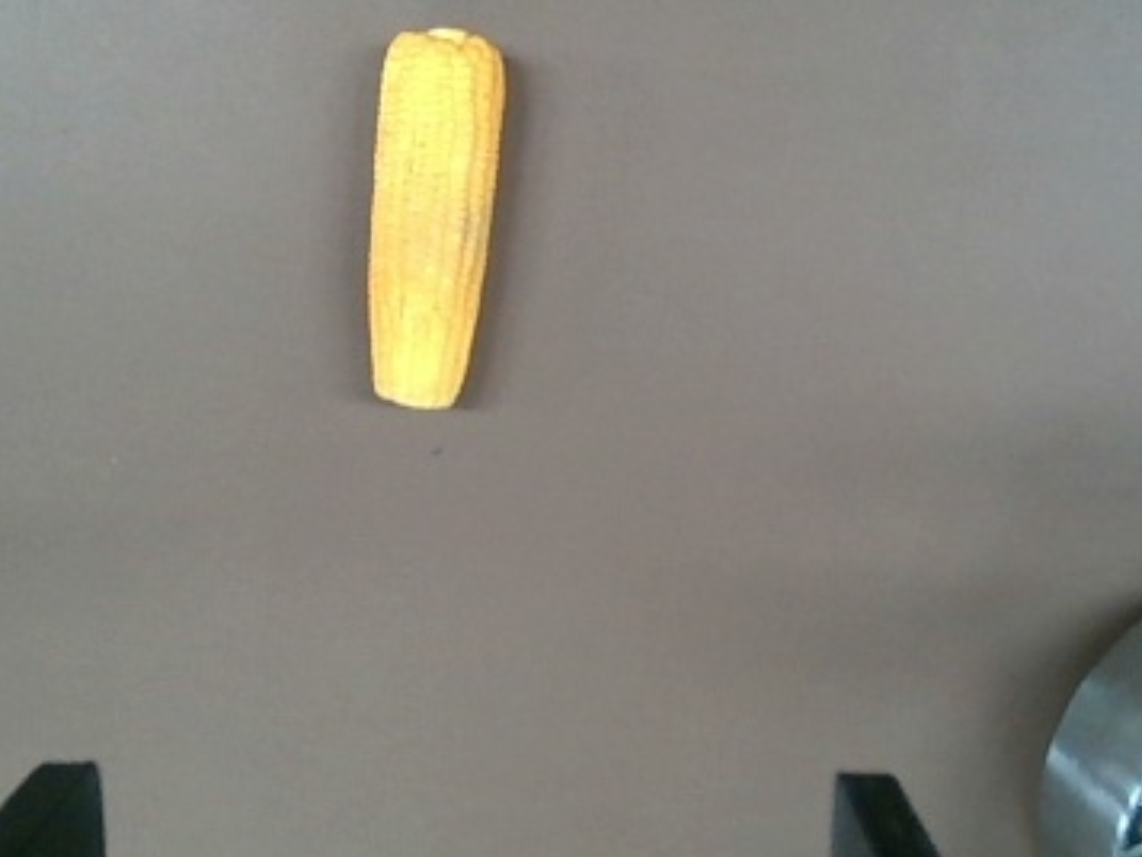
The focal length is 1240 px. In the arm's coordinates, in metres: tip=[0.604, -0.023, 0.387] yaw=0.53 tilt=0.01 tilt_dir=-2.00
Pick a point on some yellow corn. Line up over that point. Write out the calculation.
Yellow corn: pixel (443, 75)
Going straight down, the gripper lands at: (536, 378)
Error right in the picture: about -0.034 m
Error up in the picture: about 0.128 m
Picture right, in the arm's axes = (cos(yaw), sin(yaw)) = (cos(0.53), sin(0.53)) = (0.863, 0.506)
Picture up, in the arm's axes = (-sin(yaw), cos(yaw)) = (-0.506, 0.863)
Move = error right * picture right + error up * picture up = -0.034 * (0.863, 0.506) + 0.128 * (-0.506, 0.863) = (-0.094, 0.093) m
Goal = tip + move = (0.604, -0.023) + (-0.094, 0.093) = (0.510, 0.070) m
Length of the move = sqrt((-0.094)^2 + 0.093^2) = 0.132 m
Lined up before the move (within 0.02 m)? 0.132 >= 0.02, so no
